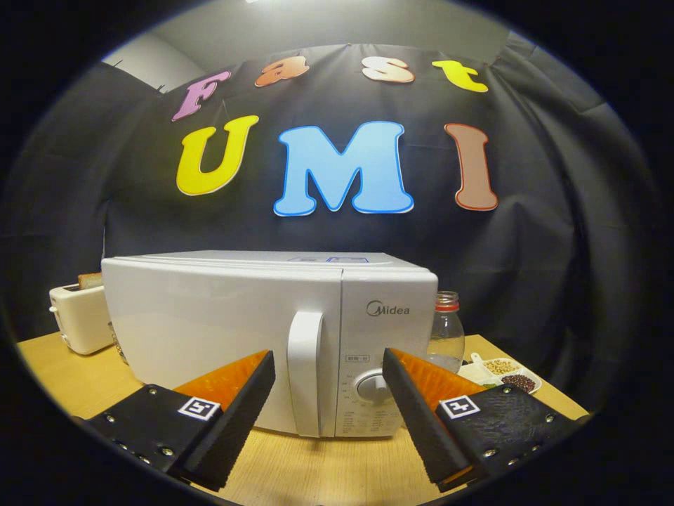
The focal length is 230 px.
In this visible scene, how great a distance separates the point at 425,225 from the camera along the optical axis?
0.521 metres

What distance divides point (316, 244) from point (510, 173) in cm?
60.5

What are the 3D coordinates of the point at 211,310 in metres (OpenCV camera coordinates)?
(-0.105, 0.055, 0.167)

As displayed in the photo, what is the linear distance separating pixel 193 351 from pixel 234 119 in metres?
0.785

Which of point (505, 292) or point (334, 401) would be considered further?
point (505, 292)

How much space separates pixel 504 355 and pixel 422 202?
0.452m

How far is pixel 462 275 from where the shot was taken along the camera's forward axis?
50.8cm

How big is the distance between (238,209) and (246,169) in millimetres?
137

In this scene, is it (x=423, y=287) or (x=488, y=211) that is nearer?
(x=423, y=287)

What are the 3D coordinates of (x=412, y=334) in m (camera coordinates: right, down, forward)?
(0.055, 0.067, 0.150)

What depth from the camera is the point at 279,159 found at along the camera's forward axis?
57.0 cm

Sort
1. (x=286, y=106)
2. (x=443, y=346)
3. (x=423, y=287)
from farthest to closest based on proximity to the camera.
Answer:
1. (x=286, y=106)
2. (x=443, y=346)
3. (x=423, y=287)

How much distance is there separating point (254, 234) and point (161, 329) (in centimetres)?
42.8

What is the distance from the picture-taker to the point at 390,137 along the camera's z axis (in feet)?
1.741

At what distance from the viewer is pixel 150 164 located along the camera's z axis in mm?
613

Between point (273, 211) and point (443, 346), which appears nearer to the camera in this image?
point (443, 346)

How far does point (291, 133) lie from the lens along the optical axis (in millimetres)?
566

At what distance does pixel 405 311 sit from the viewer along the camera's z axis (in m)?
0.150

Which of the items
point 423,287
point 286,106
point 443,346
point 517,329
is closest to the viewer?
point 423,287

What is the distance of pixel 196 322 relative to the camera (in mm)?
169

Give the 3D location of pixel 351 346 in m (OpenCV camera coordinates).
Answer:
(0.011, 0.079, 0.157)

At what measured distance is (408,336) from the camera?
0.494 ft

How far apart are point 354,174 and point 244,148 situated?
1.145 ft
